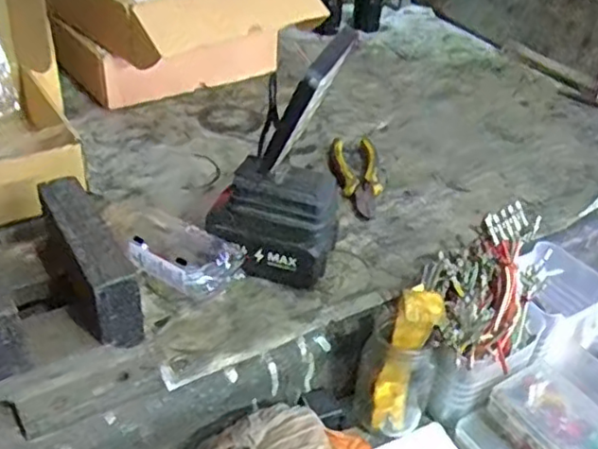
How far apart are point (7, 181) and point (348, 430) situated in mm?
388

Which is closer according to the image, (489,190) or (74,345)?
(74,345)

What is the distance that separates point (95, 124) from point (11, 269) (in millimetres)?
290

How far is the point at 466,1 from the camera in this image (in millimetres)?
1148

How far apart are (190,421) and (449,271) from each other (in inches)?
9.76

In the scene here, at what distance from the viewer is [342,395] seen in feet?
1.956

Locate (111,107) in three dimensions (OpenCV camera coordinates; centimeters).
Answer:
(-23.2, -14.5, 82.4)

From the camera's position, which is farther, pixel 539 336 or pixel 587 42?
pixel 587 42

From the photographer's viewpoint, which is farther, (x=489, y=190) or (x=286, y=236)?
(x=489, y=190)

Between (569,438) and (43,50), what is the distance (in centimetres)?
66.7

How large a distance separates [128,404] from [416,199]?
398 mm

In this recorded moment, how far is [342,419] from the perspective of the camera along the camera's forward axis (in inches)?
22.16

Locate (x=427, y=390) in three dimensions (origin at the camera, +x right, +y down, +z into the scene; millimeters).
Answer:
(108, 141, 543)

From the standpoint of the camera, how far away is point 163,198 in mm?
697

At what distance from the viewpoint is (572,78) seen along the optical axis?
3.423ft

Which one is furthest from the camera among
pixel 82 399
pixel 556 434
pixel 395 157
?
pixel 395 157

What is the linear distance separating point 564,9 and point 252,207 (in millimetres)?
732

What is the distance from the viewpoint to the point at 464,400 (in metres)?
0.558

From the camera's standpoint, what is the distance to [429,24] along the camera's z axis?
1.192 meters

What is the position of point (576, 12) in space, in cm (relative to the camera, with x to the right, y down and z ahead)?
(43.1, -32.9, 99.7)

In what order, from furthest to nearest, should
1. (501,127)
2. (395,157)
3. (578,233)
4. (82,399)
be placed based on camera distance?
(501,127) → (395,157) → (578,233) → (82,399)

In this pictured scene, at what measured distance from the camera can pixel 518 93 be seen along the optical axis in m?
1.006

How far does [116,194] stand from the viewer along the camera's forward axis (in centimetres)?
69.0
